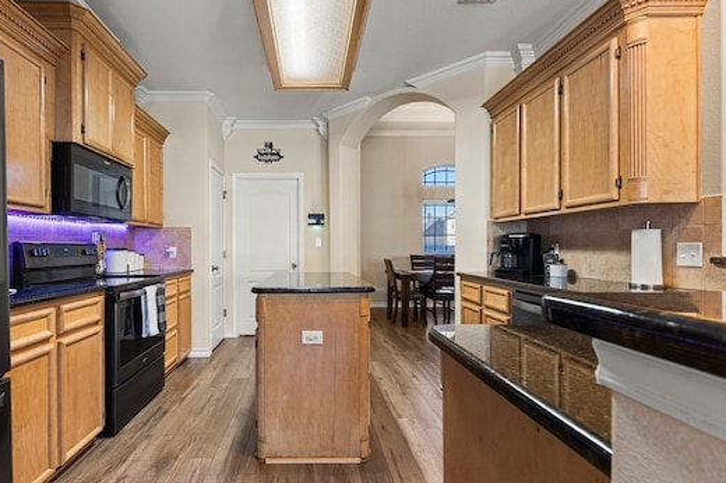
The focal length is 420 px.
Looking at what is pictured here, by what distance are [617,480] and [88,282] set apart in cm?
297

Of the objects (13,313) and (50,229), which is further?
(50,229)

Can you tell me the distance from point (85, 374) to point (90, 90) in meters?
1.72

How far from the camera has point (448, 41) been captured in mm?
3292

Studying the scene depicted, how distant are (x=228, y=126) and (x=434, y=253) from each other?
409 centimetres

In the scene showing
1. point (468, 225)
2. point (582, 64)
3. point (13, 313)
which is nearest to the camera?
point (13, 313)

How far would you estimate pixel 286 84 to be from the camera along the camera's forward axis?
304 centimetres

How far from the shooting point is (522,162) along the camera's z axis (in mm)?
3106

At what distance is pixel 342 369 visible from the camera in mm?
2291

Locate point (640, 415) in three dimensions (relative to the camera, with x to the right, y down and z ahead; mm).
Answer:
(257, 162, 405)

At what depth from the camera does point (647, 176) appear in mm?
2103

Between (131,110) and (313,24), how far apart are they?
176cm

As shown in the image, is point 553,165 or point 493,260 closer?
point 553,165

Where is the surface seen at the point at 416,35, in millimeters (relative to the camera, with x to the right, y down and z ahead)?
(393, -1542, 3186)

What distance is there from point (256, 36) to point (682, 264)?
120 inches

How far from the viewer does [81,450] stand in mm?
2210

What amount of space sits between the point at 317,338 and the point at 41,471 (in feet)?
4.66

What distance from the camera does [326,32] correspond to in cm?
237

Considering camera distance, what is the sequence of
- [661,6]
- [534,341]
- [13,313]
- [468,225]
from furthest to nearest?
[468,225] > [661,6] > [13,313] > [534,341]

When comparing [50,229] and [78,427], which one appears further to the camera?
[50,229]

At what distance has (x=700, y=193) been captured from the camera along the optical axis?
2087 mm

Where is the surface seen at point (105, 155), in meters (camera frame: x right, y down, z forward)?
(-1.77, -0.59, 2.78)

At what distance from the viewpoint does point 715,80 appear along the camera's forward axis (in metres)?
2.03
